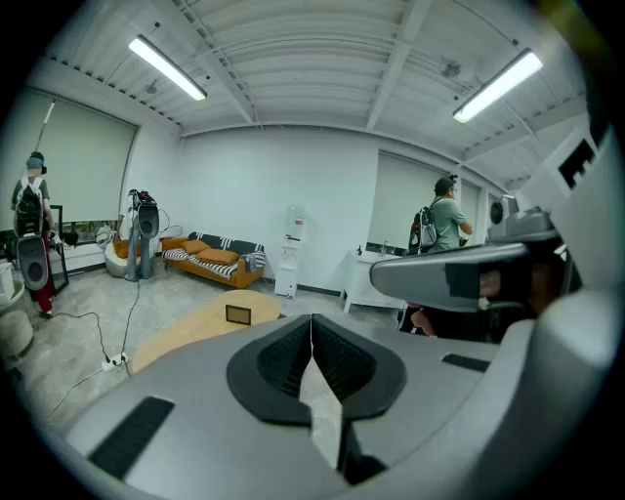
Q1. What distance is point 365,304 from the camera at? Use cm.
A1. 179 centimeters.

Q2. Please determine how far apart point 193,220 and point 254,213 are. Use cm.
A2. 127 centimeters.

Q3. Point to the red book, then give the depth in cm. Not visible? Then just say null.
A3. null

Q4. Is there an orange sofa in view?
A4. Yep.

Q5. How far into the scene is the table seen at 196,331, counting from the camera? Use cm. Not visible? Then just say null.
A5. 57 centimeters.

